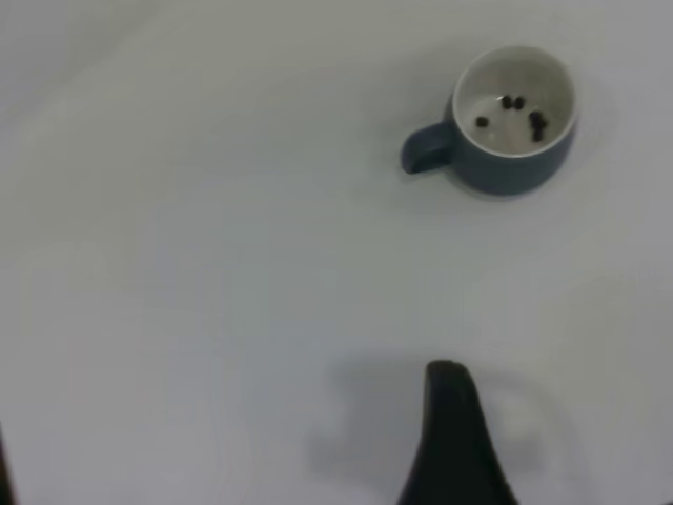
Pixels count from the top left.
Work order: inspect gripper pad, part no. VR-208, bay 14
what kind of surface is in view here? plain, pale, smooth surface
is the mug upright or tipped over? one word Upright
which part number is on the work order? The part number is VR-208.
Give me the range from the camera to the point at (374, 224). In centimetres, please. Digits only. 51.0
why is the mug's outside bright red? It isn't, it's dark blue-grey.
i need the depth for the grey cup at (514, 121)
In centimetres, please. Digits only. 48.5
